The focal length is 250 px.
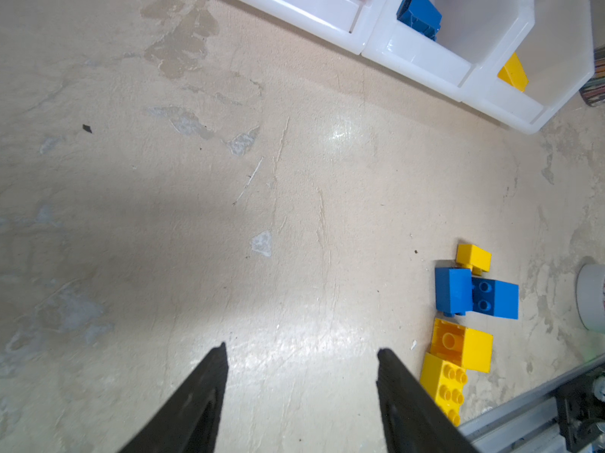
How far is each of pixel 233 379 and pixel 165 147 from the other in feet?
0.499

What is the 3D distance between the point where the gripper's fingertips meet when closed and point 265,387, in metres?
0.107

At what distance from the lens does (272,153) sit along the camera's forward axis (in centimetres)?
19.5

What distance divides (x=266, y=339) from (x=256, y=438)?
61mm

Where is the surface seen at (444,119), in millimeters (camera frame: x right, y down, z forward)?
(156, -111, 275)

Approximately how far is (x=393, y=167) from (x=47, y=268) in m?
0.260

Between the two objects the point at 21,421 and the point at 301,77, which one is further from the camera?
the point at 301,77

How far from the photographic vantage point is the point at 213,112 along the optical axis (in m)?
0.180

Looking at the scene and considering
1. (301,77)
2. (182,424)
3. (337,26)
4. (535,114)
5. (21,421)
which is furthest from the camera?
(535,114)

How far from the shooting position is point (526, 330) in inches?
12.24

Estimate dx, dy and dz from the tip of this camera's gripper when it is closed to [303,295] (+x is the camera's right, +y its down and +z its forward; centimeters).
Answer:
(0.1, 0.1, 10.3)

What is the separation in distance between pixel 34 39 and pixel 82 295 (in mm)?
140

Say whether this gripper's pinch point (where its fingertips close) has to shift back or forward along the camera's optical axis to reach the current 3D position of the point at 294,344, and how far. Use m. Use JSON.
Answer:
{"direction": "forward", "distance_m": 0.097}

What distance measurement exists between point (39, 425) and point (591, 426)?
553 mm

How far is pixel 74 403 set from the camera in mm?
142

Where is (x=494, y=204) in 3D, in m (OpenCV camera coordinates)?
(0.229, -0.025, 0.301)

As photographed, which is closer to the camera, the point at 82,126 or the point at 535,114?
the point at 82,126

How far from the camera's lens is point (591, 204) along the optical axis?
0.403 m

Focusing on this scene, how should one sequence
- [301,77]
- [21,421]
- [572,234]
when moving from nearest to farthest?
[21,421]
[301,77]
[572,234]

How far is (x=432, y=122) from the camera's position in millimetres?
268

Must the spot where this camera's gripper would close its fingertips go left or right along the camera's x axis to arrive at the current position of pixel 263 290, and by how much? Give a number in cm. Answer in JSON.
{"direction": "left", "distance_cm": 2.8}

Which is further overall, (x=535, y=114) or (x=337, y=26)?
(x=535, y=114)

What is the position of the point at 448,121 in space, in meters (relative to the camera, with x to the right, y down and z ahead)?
(0.162, -0.109, 0.278)

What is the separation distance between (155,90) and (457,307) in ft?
0.978

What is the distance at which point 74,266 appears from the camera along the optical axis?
14.5cm

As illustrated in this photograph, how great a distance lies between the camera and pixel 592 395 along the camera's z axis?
1.125ft

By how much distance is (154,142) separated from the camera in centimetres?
16.4
